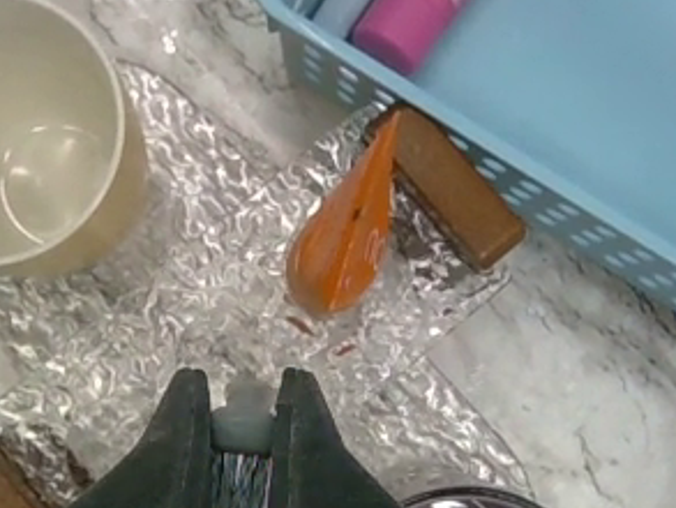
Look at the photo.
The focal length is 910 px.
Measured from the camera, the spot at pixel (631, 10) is 37.7 centimetres away.
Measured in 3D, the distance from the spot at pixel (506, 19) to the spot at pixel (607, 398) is 15.7 centimetres.
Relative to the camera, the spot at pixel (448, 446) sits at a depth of 35.3 centimetres.
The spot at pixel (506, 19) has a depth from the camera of 37.3 centimetres.
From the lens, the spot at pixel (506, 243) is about 28.6 centimetres away.
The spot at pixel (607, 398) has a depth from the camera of 36.0 centimetres.
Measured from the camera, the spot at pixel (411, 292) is 29.3 centimetres away.
